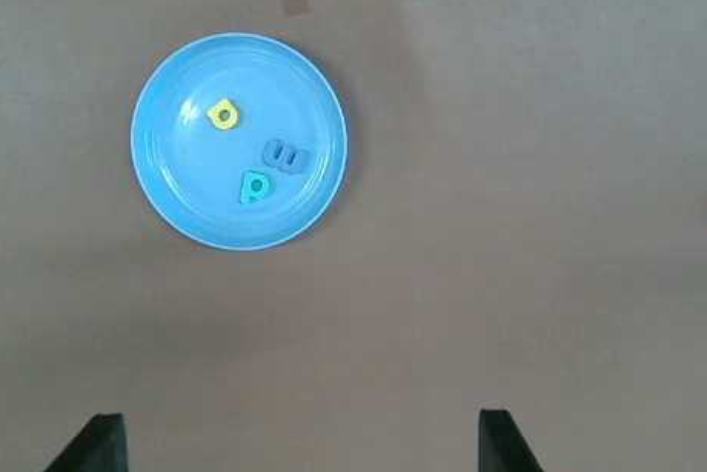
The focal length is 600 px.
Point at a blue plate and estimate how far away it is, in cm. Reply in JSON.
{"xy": [237, 136], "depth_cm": 56.1}
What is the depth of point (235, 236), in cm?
56.5
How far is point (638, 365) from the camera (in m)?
0.597
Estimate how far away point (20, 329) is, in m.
0.594
